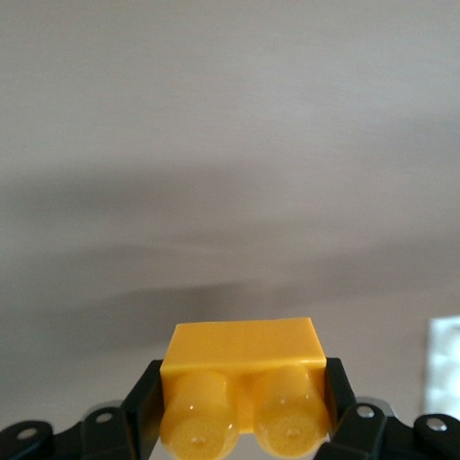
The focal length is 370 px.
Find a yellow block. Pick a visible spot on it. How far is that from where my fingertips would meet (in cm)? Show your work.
Where the fingertips would meet: pixel (247, 374), depth ≈ 16.4 cm
Yellow block: pixel (236, 378), depth ≈ 13.6 cm
Forward = object depth - fingertip depth = 13.6 - 16.4 = -2.8 cm
Right of the fingertips ≈ -0.2 cm
Down from the fingertips ≈ -0.9 cm
Total distance = √(forward² + right² + down²) = √((-2.8)² + (-0.2)² + (-0.9)²) = 2.9 cm
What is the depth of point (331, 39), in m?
0.23
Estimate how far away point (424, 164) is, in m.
0.26
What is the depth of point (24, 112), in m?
0.22
